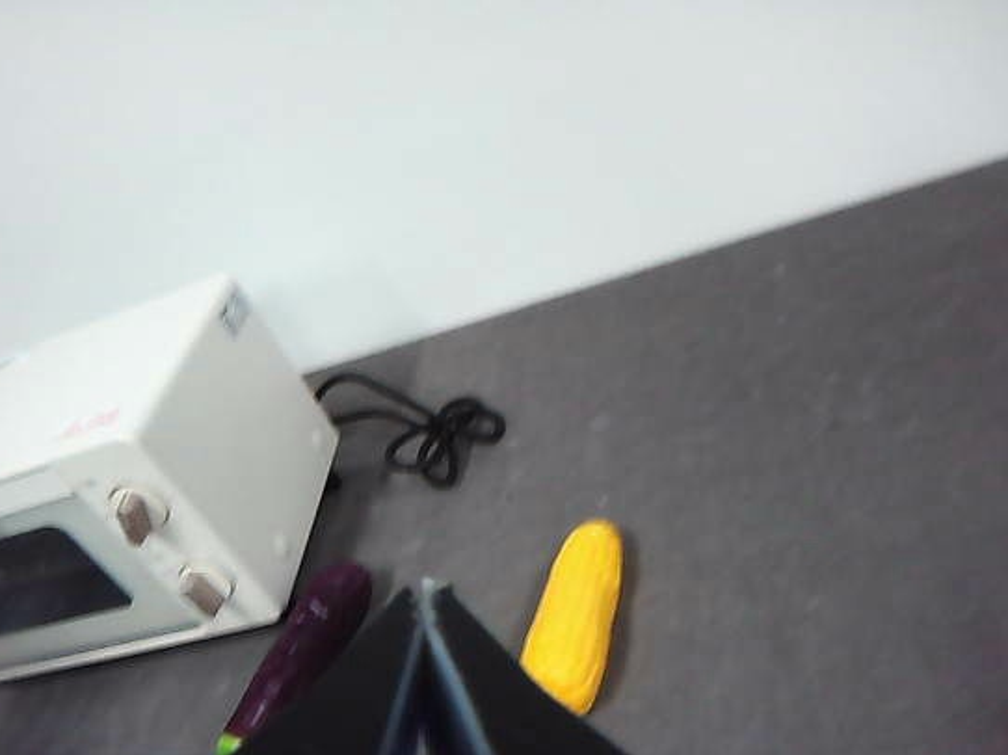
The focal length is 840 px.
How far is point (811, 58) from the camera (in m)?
0.666
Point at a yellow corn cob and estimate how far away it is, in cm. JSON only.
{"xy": [568, 642], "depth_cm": 45.0}
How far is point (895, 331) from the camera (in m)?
0.583
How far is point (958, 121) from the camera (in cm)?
68.1
